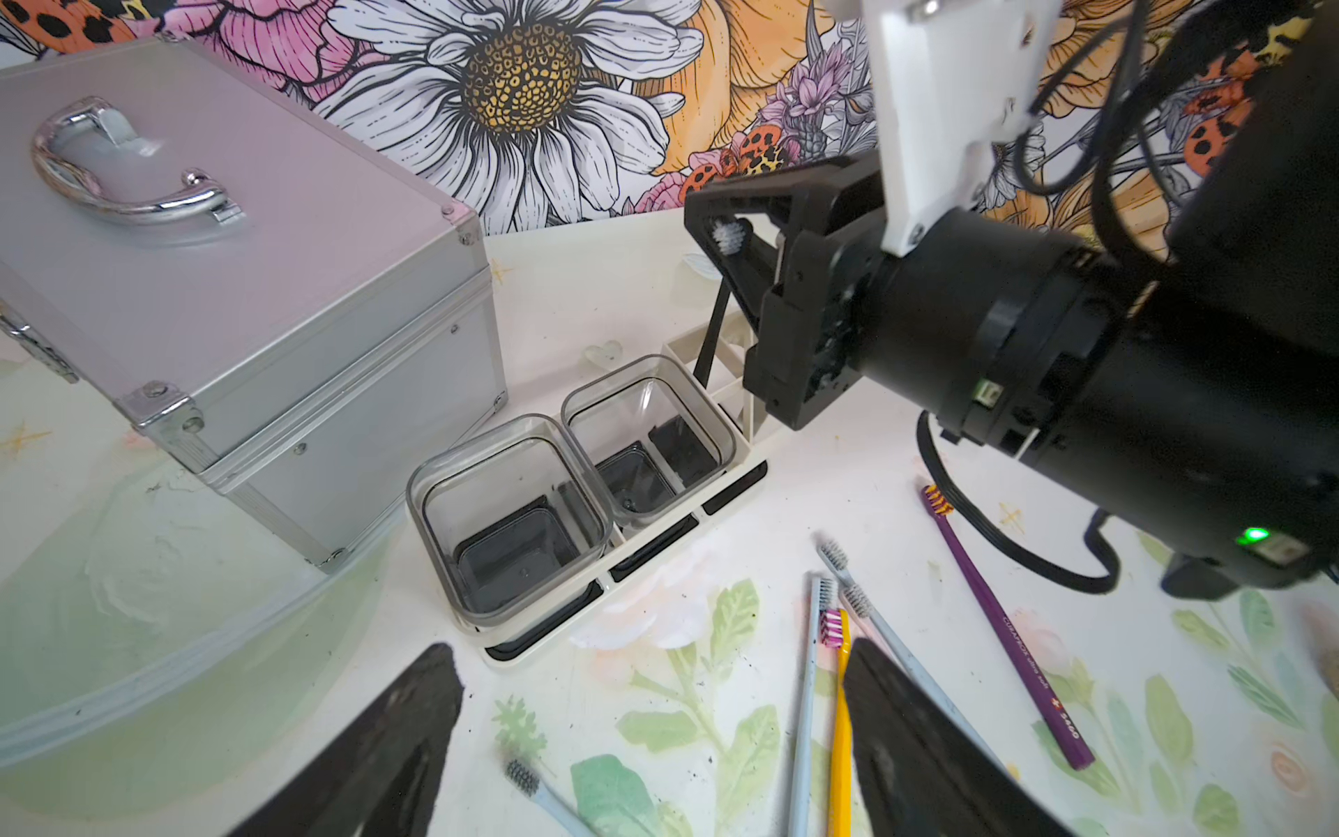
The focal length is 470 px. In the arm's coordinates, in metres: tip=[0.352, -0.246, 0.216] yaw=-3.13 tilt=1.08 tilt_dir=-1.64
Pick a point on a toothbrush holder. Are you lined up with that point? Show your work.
Toothbrush holder: at (754, 434)
Spot straight below the gripper: (600, 721)
Offset right in the picture ≈ 0.068 m
Offset up in the picture ≈ 0.118 m
Picture right, in the arm's axes = (cos(yaw), sin(yaw)) = (cos(-3.13), sin(-3.13)) = (-1.000, -0.012)
Picture up, in the arm's axes = (-sin(yaw), cos(yaw)) = (0.012, -1.000)
Move = offset right × picture right + offset up × picture up = 0.068 × (-1.000, -0.012) + 0.118 × (0.012, -1.000) = (-0.067, -0.119) m
New position = tip + move = (0.352, -0.246) + (-0.067, -0.119) = (0.285, -0.365) m
Distance to move = √((-0.067)² + (-0.119)²) = 0.137 m
Lined up (within 0.02 m)? 0.137 ≥ 0.02, so no
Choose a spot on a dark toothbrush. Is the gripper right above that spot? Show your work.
Dark toothbrush: at (714, 326)
Spot straight below the gripper: (600, 721)
Offset right in the picture ≈ 0.048 m
Offset up in the picture ≈ 0.178 m
Picture right, in the arm's axes = (cos(yaw), sin(yaw)) = (cos(-3.13), sin(-3.13)) = (-1.000, -0.012)
Picture up, in the arm's axes = (-sin(yaw), cos(yaw)) = (0.012, -1.000)
Move = offset right × picture right + offset up × picture up = 0.048 × (-1.000, -0.012) + 0.178 × (0.012, -1.000) = (-0.046, -0.179) m
New position = tip + move = (0.352, -0.246) + (-0.046, -0.179) = (0.306, -0.425) m
Distance to move = √((-0.046)² + (-0.179)²) = 0.185 m
Lined up (within 0.02 m)? 0.185 ≥ 0.02, so no
